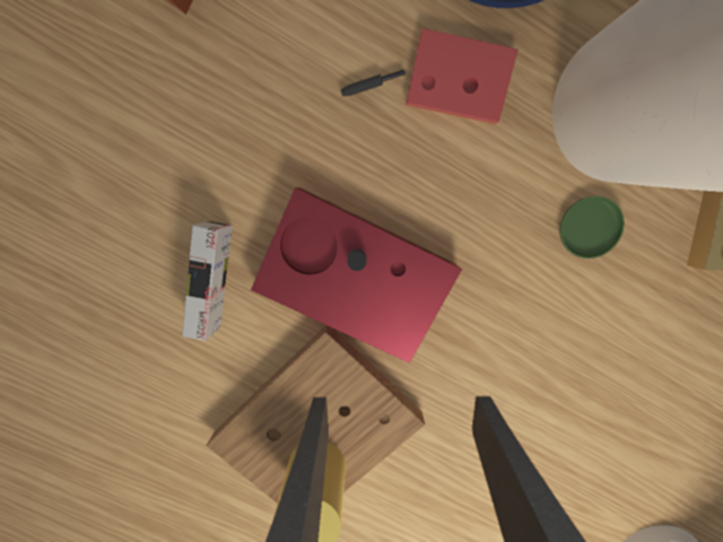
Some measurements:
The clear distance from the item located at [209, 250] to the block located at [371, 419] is 0.064 m.
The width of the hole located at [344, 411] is 0.011 m.
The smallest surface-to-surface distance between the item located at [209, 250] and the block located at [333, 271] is 0.027 m.
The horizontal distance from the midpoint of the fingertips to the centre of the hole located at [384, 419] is 0.130 m.
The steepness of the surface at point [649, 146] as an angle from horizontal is 88 degrees.
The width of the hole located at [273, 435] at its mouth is 0.013 m.
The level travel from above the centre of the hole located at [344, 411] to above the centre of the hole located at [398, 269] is 0.134 m.
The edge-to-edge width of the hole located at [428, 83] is 0.010 m.
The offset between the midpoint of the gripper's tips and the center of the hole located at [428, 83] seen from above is 0.147 m.
